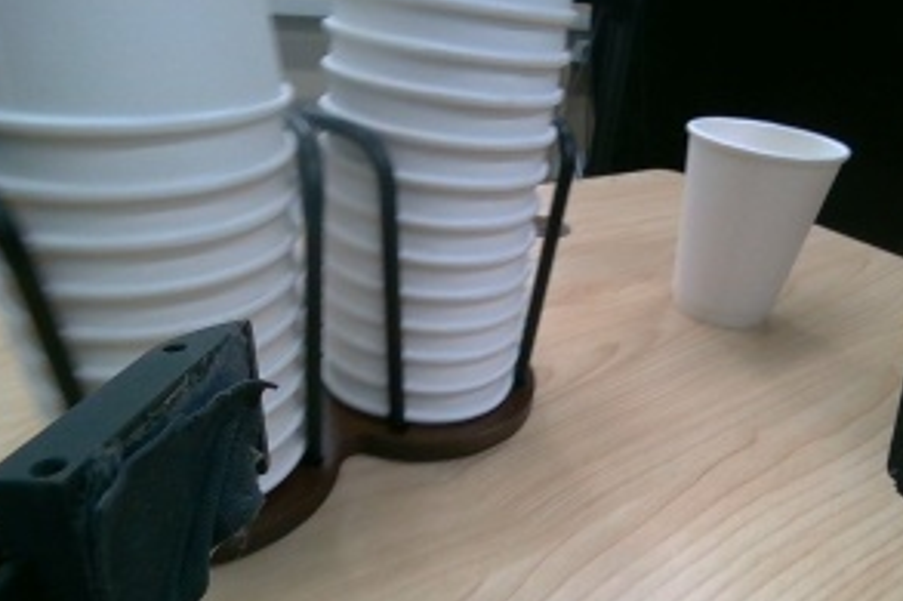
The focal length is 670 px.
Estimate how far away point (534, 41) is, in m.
0.215
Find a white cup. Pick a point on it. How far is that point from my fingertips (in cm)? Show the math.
Where the fingertips would meet: pixel (564, 383), depth ≈ 11.4 cm
White cup: pixel (759, 164), depth ≈ 35.0 cm
Ahead = object depth − fingertip depth = 35.0 − 11.4 = 23.6 cm
Right of the fingertips ≈ 12.3 cm
Down from the fingertips ≈ -9.9 cm
Total distance = √(ahead² + right² + down²) = √(23.6² + 12.3² + (-9.9)²) = 28.4 cm
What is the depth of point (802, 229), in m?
0.380
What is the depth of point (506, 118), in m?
0.222
